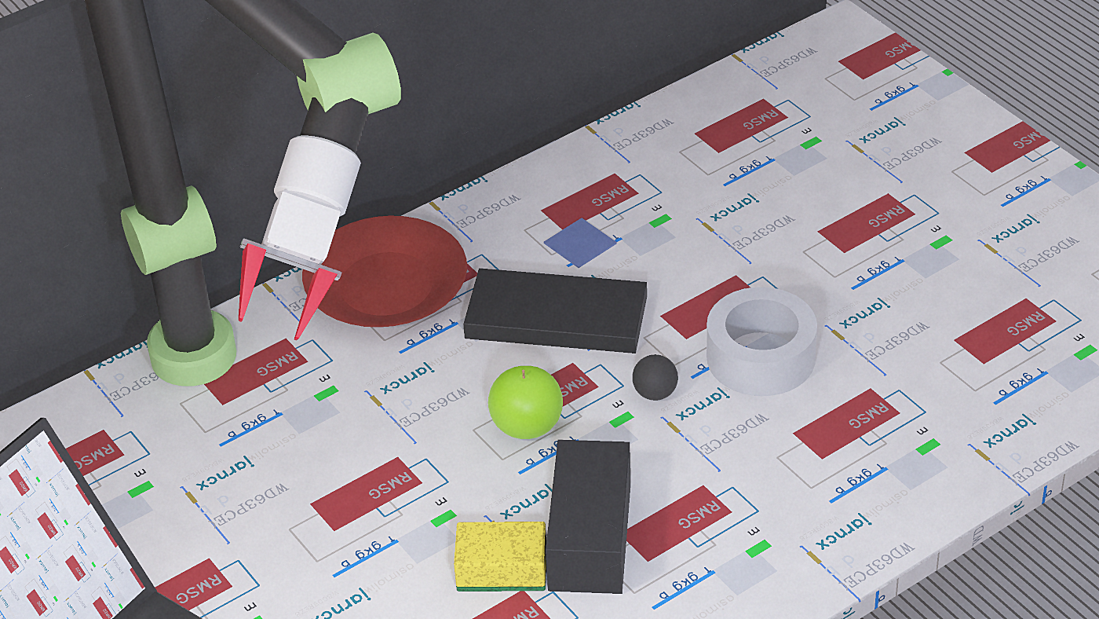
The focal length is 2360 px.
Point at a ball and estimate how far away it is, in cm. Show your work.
Position in the image: (655, 377)
Opposite edges: (638, 361), (670, 393)
Apparent span = √((670 − 638)² + (393 − 361)²) = 45 px
Actual span ≈ 4.6 cm
Depth = focal length × actual span ÷ apparent span = 2360 × 4.6 ÷ 45 = 241.2 cm
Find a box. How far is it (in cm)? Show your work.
Position in the image: (589, 517)
Opposite edges: (582, 592), (594, 441)
Apparent span = √((594 − 582)² + (592 − 441)²) = 151 px
Actual span ≈ 15.4 cm
Depth = focal length × actual span ÷ apparent span = 2360 × 15.4 ÷ 151 = 240.7 cm
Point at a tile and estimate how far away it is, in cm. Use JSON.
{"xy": [580, 243], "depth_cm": 261.7}
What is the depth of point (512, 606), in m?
2.25
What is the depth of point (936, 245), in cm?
259.4
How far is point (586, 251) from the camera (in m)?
2.61
